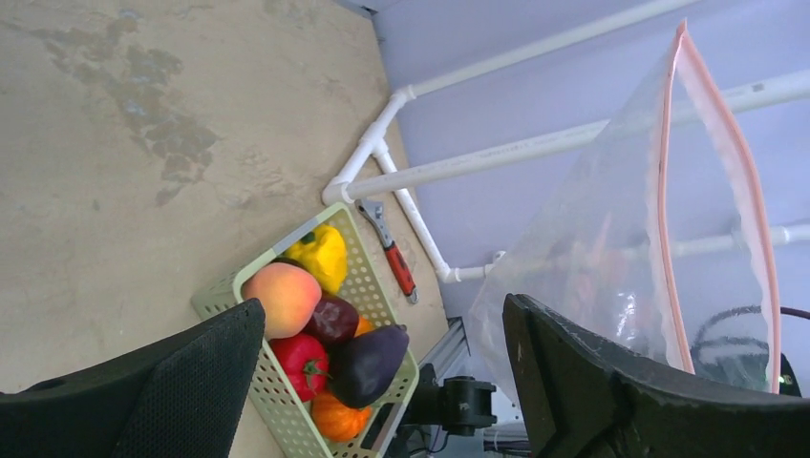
Which vertical direction in the image is the peach from the purple eggplant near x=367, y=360? Answer up or down.
up

Toward the yellow pepper, does the purple eggplant need to move up or down in the image?
up

With the gripper camera view in mind, would the purple eggplant be narrower than 6 in? (yes/no)
yes

Does the peach need to be pushed right or left to be horizontally centred in the photo?
right

